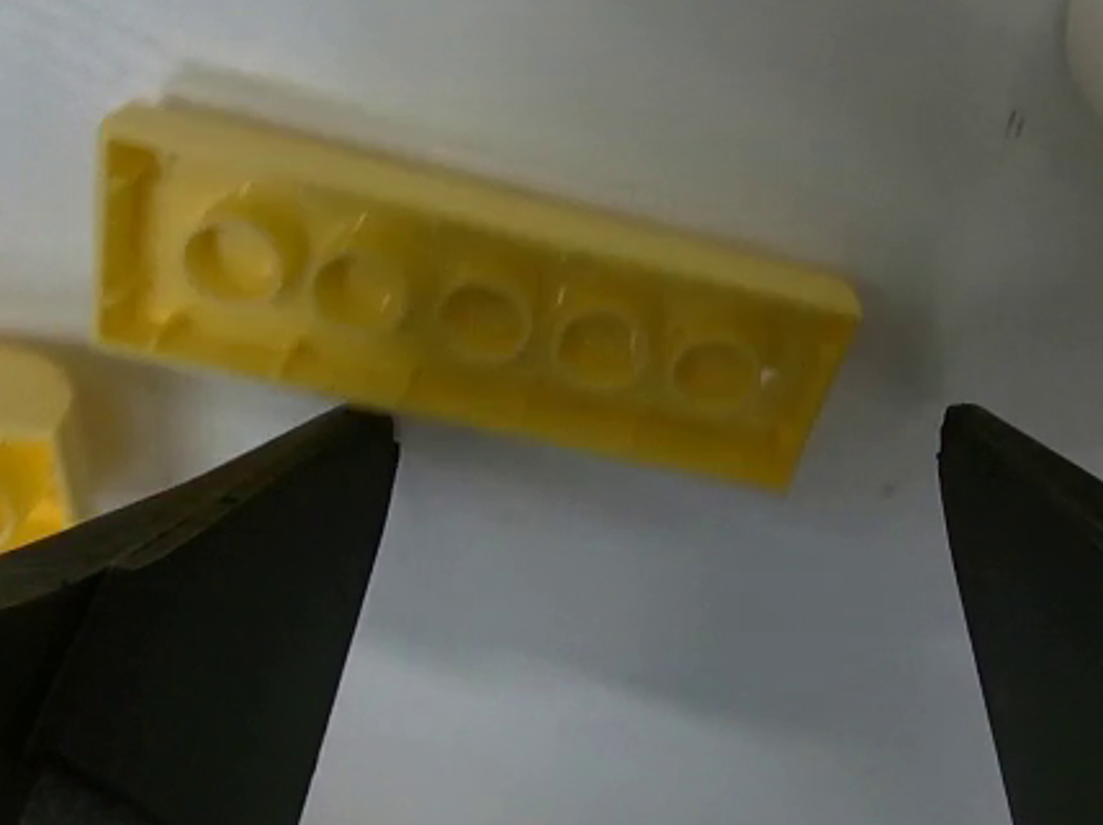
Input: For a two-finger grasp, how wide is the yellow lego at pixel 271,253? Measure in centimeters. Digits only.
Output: 3.1
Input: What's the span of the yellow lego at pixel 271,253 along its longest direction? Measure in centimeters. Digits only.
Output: 9.3
